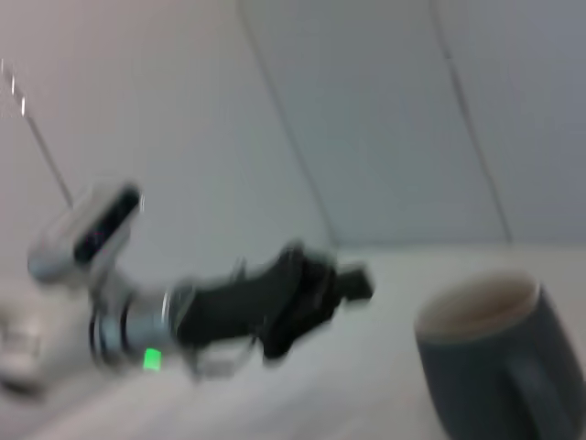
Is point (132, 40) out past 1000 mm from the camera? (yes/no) no
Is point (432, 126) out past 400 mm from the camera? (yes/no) yes
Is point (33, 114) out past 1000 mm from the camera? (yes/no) no
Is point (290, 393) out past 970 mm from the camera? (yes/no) no
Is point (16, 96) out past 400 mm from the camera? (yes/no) yes
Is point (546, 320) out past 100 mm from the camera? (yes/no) yes
